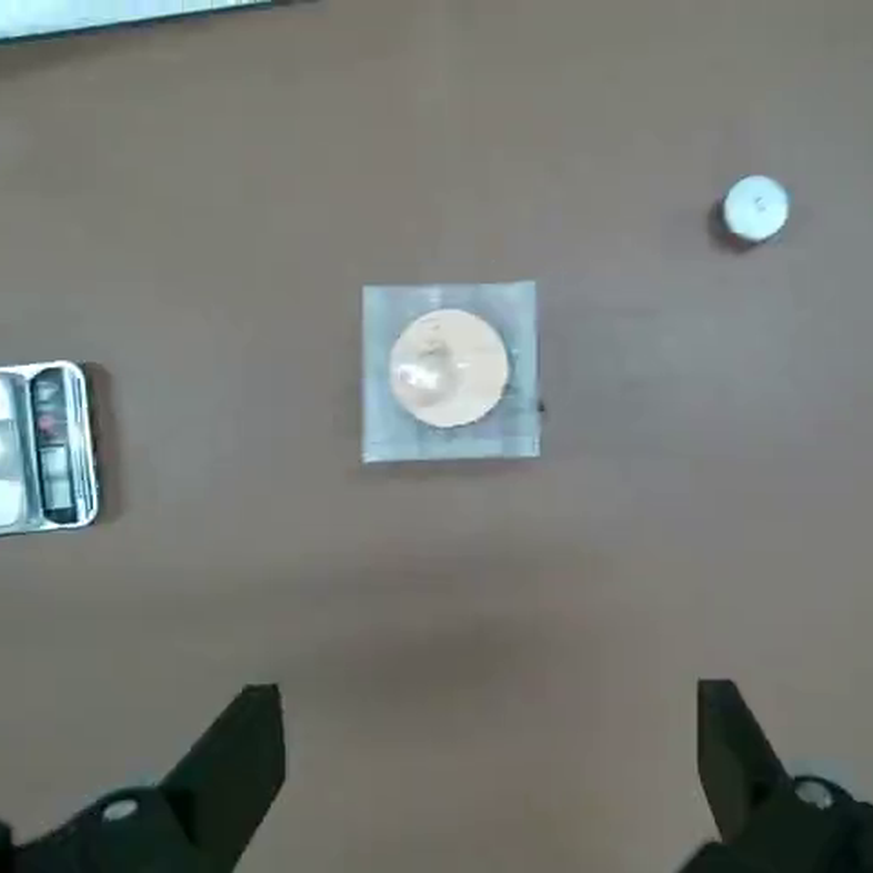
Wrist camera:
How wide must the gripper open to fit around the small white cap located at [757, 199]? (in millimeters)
56 millimeters.
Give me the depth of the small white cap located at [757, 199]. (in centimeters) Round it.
59 centimeters.
